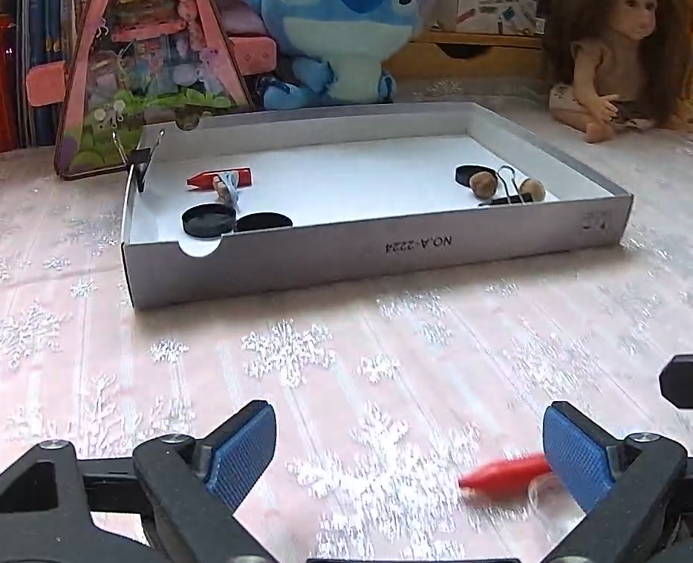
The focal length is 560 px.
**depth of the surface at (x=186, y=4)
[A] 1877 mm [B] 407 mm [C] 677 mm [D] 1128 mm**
B

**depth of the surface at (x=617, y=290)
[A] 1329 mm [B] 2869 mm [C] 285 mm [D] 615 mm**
C

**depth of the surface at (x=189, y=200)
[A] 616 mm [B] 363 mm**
B

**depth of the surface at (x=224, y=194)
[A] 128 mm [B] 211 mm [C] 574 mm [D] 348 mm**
D

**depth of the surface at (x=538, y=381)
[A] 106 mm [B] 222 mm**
B

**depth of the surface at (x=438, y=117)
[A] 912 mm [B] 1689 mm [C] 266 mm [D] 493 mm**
D

